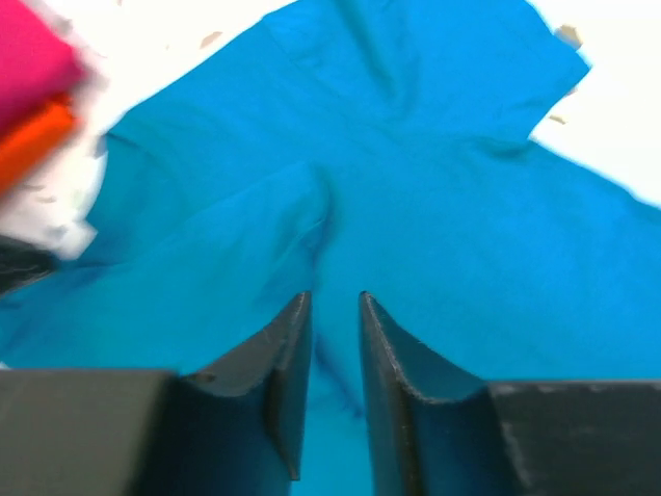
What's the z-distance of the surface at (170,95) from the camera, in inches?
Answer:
12.0 in
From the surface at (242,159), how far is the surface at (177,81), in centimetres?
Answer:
8.4 cm
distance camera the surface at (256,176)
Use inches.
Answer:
11.2 in
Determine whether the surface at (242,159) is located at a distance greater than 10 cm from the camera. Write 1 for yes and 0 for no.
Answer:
1
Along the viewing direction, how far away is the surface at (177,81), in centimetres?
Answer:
30.6 cm
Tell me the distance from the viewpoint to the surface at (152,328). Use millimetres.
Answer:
279 mm
